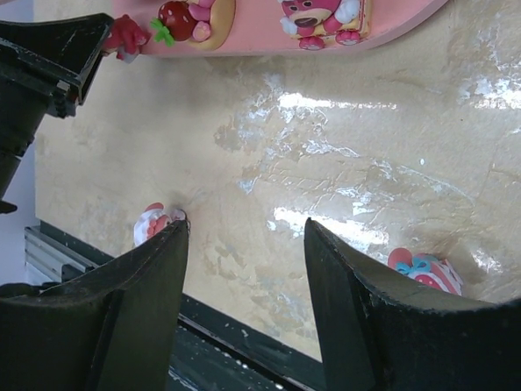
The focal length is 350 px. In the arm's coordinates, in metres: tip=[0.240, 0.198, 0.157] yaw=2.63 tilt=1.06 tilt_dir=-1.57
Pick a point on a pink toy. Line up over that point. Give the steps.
Pink toy: pixel (428, 270)
Going straight down, the gripper lands at: (370, 208)
Gap right in the picture ≈ 0.051 m
Gap up in the picture ≈ -0.029 m
Picture right, in the arm's axes = (cos(yaw), sin(yaw)) = (cos(2.63), sin(2.63)) = (-0.872, 0.490)
Picture up, in the arm's axes = (-sin(yaw), cos(yaw)) = (-0.490, -0.872)
Move = gap right * picture right + gap up * picture up = 0.051 * (-0.872, 0.490) + (-0.029) * (-0.490, -0.872) = (-0.030, 0.050) m
New position = tip + move = (0.240, 0.198) + (-0.030, 0.050) = (0.210, 0.248) m
Distance to move = sqrt((-0.030)^2 + 0.050^2) = 0.058 m
Lined up already (within 0.02 m)? 0.058 >= 0.02, so no
